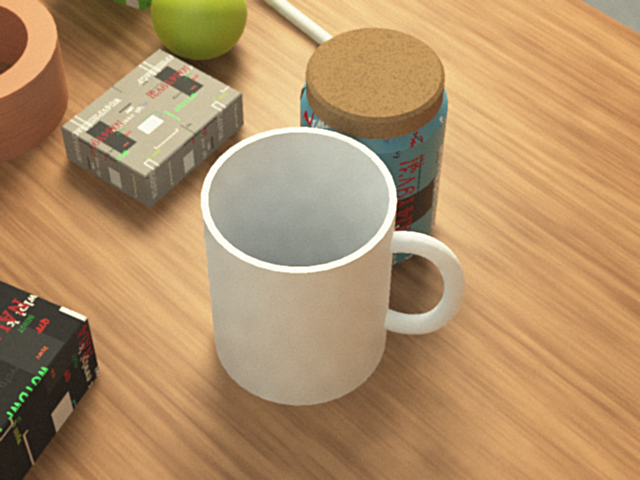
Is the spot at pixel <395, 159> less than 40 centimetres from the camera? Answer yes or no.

no

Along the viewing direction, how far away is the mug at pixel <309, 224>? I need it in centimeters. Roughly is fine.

Somewhere near 67 centimetres.

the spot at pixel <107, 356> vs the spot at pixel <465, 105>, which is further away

I think the spot at pixel <465, 105>.

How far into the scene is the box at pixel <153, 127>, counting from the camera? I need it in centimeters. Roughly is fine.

Close to 73 centimetres.

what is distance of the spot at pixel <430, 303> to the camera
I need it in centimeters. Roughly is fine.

The spot at pixel <430, 303> sits about 68 centimetres away.

